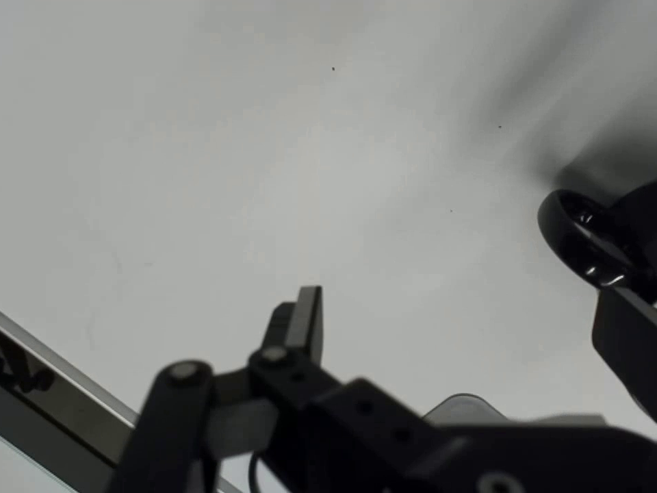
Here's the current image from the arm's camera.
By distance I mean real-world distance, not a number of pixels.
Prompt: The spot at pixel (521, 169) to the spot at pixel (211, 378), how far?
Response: 227mm

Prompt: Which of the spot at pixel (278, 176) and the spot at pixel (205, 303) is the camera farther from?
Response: The spot at pixel (205, 303)

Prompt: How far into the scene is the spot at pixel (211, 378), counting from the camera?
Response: 109mm

